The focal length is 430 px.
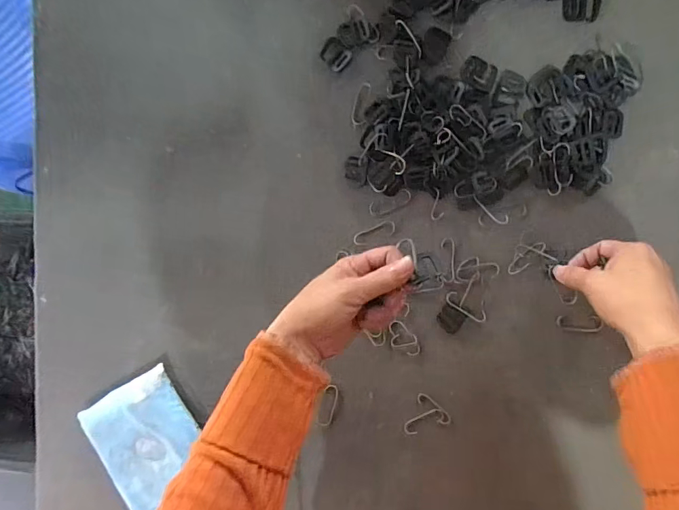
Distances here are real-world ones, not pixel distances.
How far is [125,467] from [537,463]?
43.0cm

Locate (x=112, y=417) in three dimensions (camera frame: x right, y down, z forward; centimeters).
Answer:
(-23.6, 17.1, 47.9)

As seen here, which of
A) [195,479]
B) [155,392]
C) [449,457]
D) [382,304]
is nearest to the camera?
[195,479]

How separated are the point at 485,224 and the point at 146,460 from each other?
0.434m

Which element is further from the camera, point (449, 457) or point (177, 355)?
point (177, 355)

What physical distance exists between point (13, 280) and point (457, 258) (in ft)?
2.453

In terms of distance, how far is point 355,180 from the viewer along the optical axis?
439 mm

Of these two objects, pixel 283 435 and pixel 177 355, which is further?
pixel 177 355

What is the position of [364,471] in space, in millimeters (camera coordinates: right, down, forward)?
(27, 227, 447)

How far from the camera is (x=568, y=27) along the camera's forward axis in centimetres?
38.9

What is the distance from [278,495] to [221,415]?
2.67 inches

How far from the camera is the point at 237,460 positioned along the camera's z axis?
0.943 feet

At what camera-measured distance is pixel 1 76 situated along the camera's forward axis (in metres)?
0.916

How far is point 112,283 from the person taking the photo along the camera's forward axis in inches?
19.80

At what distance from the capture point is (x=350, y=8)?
438 millimetres

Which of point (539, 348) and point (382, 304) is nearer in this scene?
point (382, 304)

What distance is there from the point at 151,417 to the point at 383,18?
0.476m

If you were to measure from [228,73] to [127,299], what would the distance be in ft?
0.885

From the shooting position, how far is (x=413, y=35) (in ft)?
1.360

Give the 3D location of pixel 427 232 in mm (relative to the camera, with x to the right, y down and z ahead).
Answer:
(90, -22, 425)

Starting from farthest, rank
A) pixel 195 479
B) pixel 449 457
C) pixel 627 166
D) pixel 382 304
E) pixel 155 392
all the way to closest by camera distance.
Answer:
pixel 155 392, pixel 449 457, pixel 627 166, pixel 382 304, pixel 195 479

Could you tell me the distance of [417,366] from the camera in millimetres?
432

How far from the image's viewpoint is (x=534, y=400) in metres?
0.404
